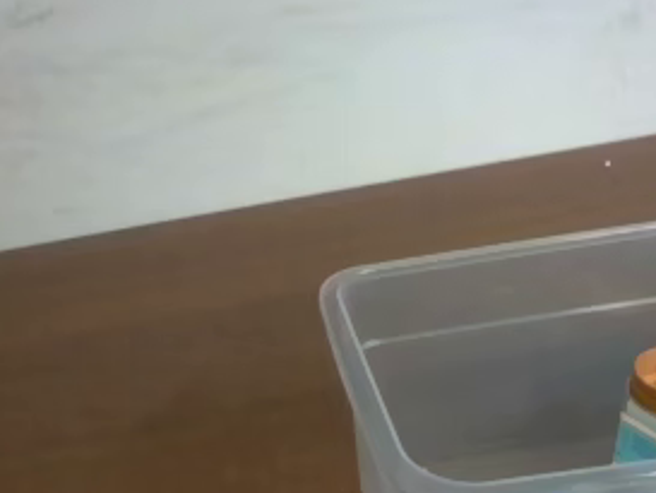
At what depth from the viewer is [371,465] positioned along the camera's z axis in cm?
25.1

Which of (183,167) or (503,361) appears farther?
(183,167)

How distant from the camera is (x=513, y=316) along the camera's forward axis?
336mm

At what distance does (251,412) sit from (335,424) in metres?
0.04

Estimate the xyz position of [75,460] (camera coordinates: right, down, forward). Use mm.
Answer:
(-125, 106, 367)

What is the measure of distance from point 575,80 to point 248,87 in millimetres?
263

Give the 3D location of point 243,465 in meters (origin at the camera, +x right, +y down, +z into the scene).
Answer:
(-0.040, 0.103, 0.360)

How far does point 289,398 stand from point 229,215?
24.6cm

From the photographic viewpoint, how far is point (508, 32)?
2.085ft

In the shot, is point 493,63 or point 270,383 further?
point 493,63

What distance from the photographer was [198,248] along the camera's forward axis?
0.57 metres

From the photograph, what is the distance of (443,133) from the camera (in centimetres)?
65.6

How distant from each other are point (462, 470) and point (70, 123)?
0.39 meters

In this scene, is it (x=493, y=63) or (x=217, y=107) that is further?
(x=493, y=63)

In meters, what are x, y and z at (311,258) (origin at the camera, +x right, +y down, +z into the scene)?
(-0.013, 0.009, 0.546)

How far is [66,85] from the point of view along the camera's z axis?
56.2 cm

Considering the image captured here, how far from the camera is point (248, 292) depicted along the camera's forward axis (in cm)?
50.9

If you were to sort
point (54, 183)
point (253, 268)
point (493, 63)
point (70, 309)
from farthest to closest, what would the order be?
point (493, 63) → point (54, 183) → point (253, 268) → point (70, 309)

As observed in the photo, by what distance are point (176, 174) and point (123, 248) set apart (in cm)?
7.5

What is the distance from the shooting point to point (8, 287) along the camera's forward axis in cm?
53.8

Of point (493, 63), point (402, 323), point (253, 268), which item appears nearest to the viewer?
point (402, 323)

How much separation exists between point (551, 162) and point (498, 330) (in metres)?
0.36

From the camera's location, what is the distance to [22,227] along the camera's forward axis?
594mm
